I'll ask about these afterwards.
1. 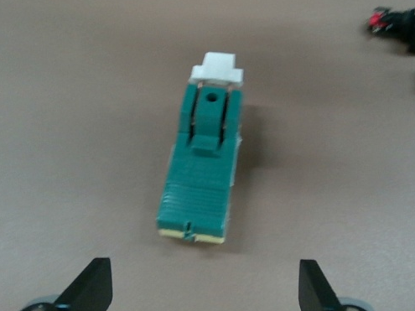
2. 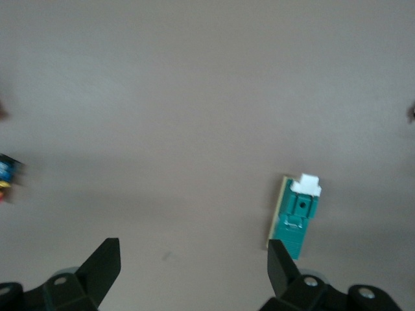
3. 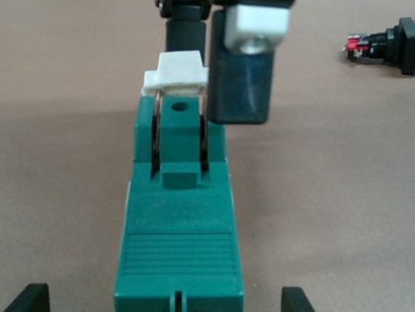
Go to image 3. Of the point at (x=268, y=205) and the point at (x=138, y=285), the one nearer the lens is the point at (x=138, y=285).
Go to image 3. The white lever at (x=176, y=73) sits 8 inches from the camera.
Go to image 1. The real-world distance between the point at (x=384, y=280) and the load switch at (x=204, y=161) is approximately 6 inches.
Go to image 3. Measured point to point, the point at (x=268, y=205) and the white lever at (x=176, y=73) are 3 inches apart.
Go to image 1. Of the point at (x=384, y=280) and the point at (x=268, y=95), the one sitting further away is the point at (x=268, y=95).
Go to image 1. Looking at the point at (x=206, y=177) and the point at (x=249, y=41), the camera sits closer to the point at (x=206, y=177).
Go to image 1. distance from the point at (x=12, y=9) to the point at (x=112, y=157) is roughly 9 inches
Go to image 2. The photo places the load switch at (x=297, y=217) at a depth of 15 inches.
